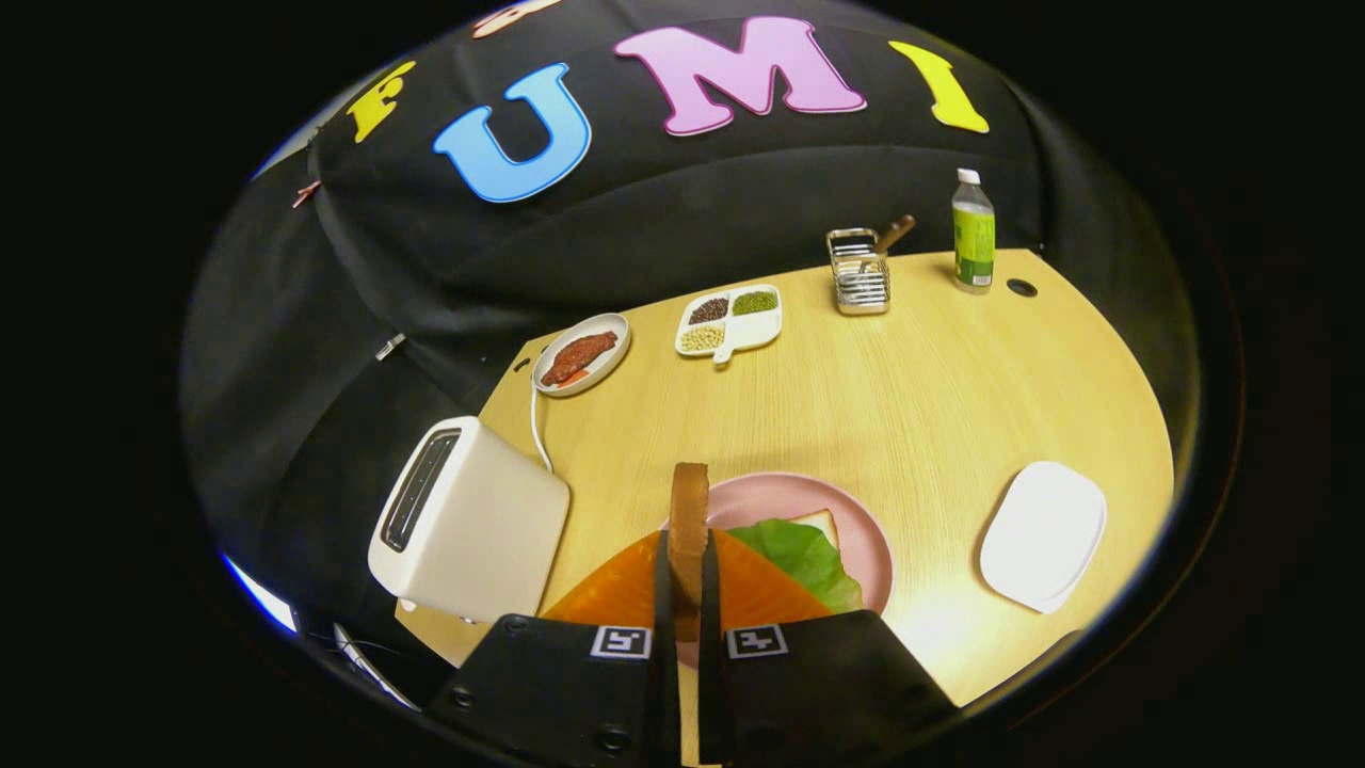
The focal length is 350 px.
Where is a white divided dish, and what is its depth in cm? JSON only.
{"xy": [751, 329], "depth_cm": 47.2}
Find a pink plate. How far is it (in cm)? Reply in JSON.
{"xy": [755, 497], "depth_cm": 28.8}
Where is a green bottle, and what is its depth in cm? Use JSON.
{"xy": [968, 249], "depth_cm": 31.6}
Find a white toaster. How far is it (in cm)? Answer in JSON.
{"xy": [476, 508], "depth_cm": 24.7}
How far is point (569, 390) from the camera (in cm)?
53.6
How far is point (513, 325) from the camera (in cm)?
78.5
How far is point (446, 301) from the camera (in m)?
0.711
